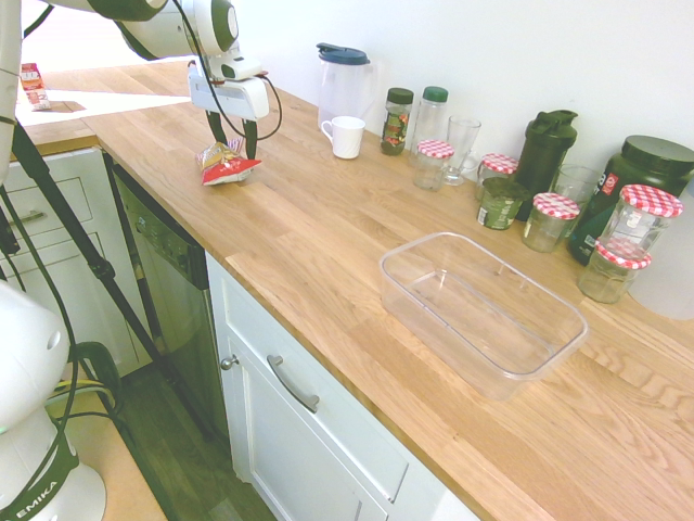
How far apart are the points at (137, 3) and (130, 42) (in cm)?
40.0
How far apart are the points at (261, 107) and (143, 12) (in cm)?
47.5
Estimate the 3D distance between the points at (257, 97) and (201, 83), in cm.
15.1
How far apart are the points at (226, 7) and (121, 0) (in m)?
0.403
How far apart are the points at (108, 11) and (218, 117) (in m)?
0.584
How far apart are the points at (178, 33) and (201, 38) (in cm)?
3.5
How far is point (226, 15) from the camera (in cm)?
67.5
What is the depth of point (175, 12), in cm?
65.5
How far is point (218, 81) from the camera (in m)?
0.813
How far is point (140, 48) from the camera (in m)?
0.680
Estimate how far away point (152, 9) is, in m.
0.357
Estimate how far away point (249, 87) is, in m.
0.786
